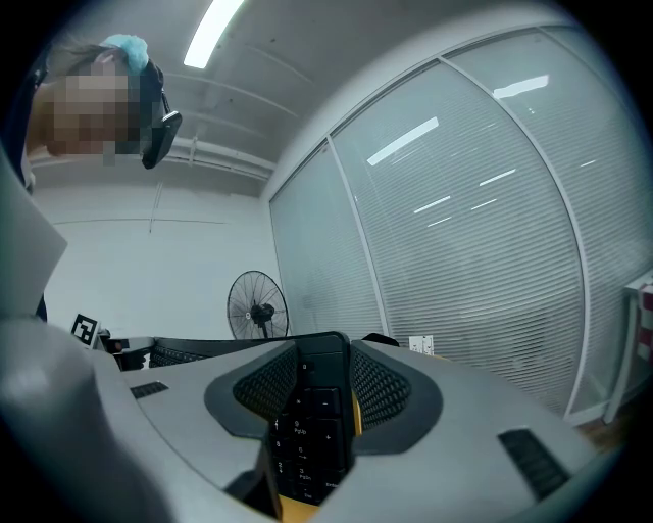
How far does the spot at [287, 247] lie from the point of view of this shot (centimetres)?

Estimated at 127.9 centimetres.

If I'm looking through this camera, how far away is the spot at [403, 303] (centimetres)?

About 69.1 centimetres from the camera.

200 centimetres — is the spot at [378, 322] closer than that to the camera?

Yes

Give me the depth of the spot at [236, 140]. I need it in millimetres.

Estimated at 1513 millimetres.

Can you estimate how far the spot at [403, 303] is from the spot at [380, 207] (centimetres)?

Close to 49.7 centimetres.

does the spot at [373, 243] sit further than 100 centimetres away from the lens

No

